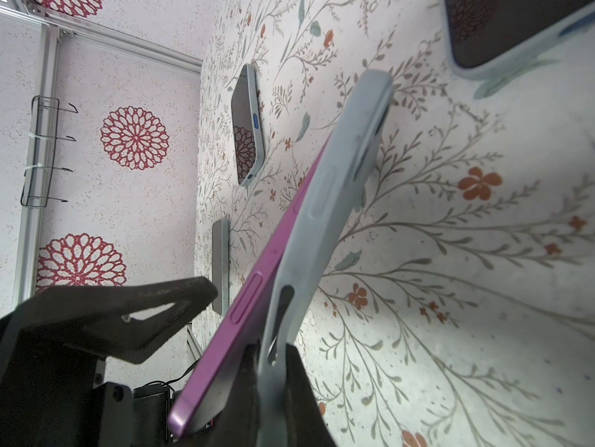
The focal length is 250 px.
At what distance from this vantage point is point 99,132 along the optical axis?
0.612m

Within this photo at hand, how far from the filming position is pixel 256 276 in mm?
82

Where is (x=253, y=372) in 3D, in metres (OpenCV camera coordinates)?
(-0.014, 0.043, 0.076)

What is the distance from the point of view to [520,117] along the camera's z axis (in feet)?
0.337

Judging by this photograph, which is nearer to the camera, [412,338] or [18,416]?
[18,416]

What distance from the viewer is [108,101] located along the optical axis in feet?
2.054

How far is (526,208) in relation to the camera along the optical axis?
100 mm

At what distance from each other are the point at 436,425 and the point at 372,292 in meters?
0.062

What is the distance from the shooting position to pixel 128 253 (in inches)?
24.97

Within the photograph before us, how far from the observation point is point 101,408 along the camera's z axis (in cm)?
11.9

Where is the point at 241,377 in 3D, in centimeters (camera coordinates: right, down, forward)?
(-1.7, 4.3, 7.4)

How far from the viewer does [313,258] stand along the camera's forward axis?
0.081 meters

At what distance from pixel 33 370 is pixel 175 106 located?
2.575 ft

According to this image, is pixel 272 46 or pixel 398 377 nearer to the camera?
pixel 398 377

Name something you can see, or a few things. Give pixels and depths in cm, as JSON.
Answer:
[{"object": "pale grey phone case", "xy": [335, 185], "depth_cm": 8.4}, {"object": "purple phone", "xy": [253, 286], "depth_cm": 8.2}]

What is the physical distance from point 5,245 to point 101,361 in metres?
0.661

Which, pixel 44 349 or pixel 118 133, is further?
pixel 118 133

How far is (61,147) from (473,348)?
836mm
